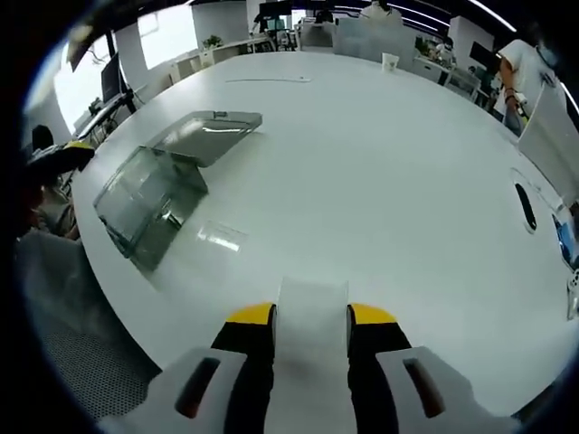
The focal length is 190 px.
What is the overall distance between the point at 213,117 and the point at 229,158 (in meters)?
0.102

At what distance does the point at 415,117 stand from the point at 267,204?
0.350m

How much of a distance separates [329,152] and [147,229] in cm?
21.8

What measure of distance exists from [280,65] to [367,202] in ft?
2.204

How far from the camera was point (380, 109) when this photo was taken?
1.008ft

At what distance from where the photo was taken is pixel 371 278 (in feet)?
0.478

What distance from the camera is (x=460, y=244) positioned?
15.7cm

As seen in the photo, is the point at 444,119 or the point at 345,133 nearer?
the point at 345,133

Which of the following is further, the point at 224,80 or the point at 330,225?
the point at 224,80

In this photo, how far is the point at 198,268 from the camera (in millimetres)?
150

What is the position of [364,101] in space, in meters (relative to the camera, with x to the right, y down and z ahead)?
(0.122, -0.245, 0.324)

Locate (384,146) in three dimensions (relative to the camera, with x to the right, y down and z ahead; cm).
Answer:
(11.1, -10.4, 23.7)

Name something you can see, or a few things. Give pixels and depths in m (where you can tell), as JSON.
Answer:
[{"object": "white divider", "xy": [312, 302]}, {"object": "worktop", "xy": [380, 172], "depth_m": 0.209}, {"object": "black pen", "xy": [525, 207]}, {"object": "fixture", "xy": [154, 194], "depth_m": 0.168}]

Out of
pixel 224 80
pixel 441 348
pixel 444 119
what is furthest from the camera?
pixel 224 80

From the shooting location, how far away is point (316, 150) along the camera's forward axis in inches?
9.02

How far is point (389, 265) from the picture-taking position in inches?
5.94

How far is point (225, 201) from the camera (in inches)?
7.43

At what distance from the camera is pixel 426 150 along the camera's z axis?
0.789 ft
